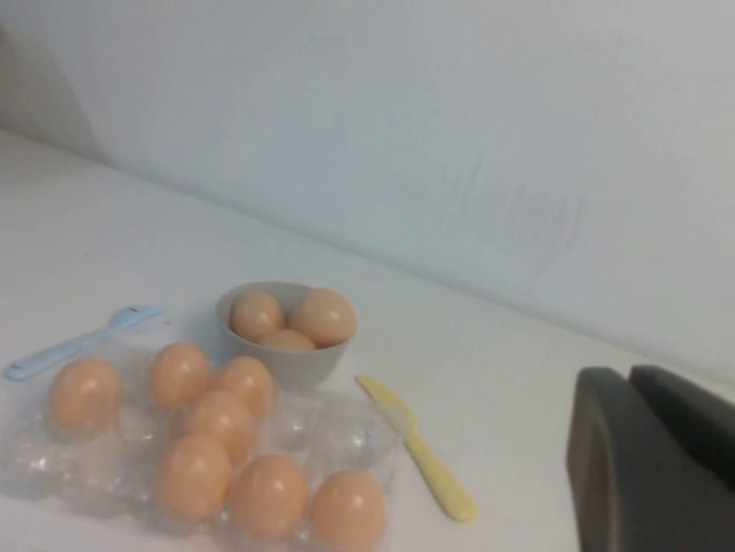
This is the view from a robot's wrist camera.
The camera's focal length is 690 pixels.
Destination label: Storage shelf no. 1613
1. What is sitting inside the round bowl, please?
Brown eggs
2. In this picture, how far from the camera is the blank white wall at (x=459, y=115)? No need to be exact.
746 mm
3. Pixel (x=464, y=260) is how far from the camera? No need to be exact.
807 mm
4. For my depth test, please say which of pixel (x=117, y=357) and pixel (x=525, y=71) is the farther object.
pixel (x=525, y=71)
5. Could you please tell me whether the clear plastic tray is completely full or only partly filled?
The clear plastic tray is only partly filled.
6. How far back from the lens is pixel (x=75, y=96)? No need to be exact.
960 mm
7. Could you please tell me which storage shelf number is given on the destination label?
Shelf no. 1613
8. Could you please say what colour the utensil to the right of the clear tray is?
The utensil is yellow.
